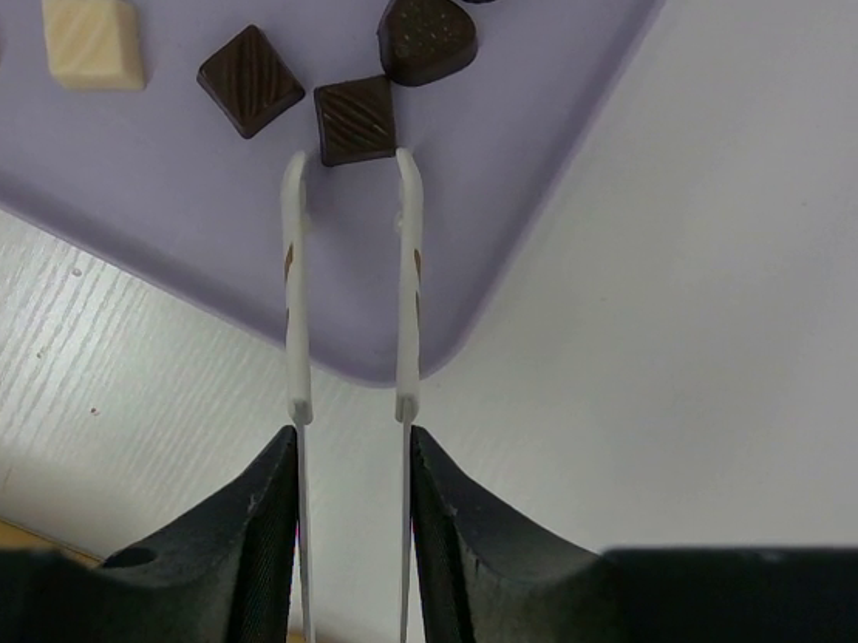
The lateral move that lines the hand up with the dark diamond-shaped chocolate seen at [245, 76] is 3.5 cm to the left.
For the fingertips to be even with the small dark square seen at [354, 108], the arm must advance 11.2 cm.
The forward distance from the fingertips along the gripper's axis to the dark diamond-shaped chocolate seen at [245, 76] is 11.7 cm.
